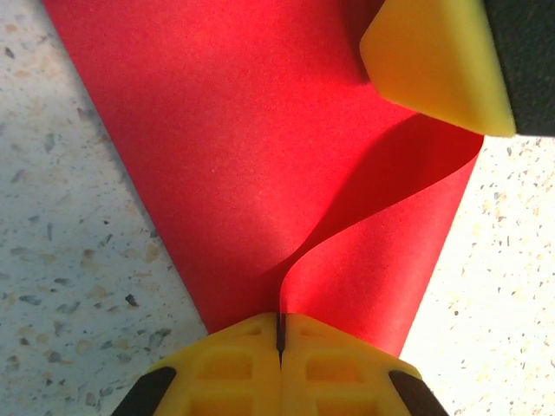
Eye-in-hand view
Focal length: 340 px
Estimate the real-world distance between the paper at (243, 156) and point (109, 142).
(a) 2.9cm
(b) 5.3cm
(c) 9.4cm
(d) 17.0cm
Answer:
a
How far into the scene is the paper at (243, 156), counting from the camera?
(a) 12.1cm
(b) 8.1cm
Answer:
b
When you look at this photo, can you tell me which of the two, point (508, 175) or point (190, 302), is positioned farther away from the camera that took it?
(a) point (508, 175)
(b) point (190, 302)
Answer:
a
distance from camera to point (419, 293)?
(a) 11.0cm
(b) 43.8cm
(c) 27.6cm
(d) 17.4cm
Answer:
a
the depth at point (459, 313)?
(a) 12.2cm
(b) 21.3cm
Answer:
a
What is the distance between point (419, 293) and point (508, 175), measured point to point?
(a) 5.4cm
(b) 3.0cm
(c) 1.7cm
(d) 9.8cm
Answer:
a
